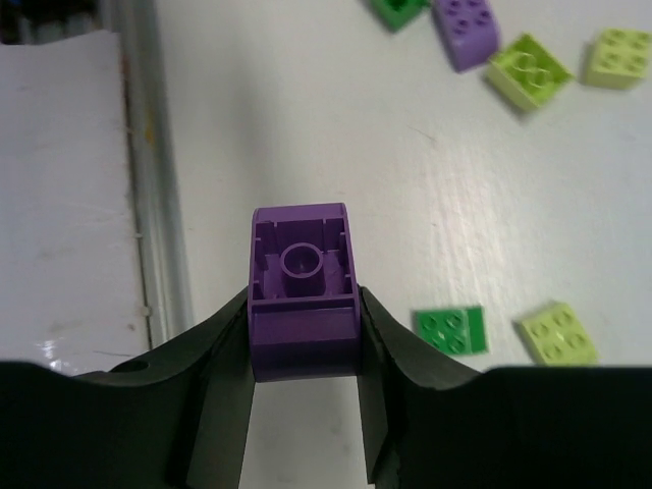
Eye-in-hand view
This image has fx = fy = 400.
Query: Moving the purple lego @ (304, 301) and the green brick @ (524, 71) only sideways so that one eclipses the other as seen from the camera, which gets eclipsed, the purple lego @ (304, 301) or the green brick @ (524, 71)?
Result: the green brick
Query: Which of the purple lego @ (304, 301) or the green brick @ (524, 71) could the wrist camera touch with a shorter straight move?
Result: the purple lego
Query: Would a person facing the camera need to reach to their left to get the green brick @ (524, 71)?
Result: yes
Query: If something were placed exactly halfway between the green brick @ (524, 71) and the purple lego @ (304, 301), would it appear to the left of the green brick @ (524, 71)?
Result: yes
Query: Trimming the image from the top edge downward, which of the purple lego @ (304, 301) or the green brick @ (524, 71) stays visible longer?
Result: the purple lego
